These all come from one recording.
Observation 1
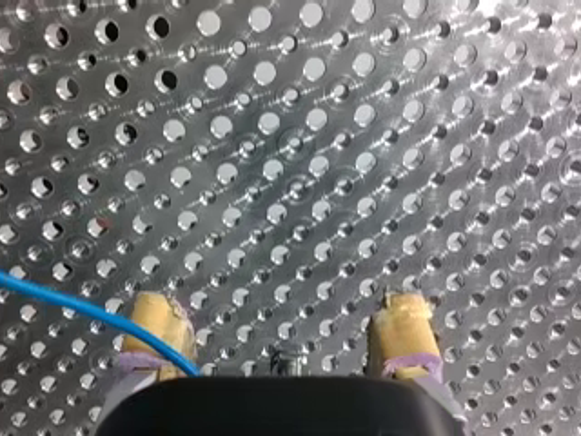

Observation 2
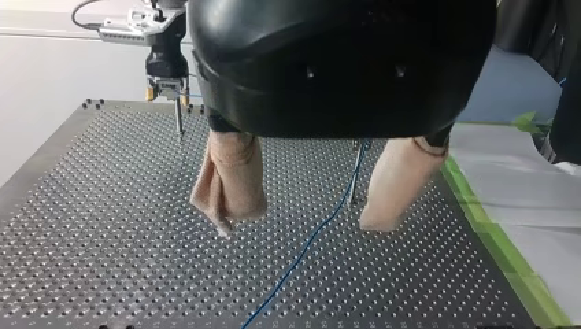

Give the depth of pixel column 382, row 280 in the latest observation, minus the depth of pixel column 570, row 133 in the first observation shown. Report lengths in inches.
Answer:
13.7 inches
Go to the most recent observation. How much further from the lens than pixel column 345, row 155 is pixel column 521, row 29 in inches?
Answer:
~20.5 inches
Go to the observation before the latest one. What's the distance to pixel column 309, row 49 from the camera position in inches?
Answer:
~8.6 inches
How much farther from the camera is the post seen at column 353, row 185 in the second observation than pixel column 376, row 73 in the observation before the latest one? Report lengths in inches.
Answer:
19.8 inches
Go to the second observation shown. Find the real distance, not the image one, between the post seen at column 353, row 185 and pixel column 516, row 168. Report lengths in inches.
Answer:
~16.1 inches
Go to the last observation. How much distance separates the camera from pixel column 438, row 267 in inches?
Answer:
~24.0 inches
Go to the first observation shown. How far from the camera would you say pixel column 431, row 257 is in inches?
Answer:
~9.9 inches
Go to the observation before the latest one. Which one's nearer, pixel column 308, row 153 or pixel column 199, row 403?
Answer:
pixel column 199, row 403
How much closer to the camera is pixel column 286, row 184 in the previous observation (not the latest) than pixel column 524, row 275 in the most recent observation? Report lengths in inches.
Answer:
14.7 inches
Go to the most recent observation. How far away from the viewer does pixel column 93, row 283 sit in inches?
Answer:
~21.2 inches
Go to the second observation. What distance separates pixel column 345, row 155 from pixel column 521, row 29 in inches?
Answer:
~37.2 inches
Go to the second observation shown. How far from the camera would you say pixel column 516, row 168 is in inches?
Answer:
~35.2 inches
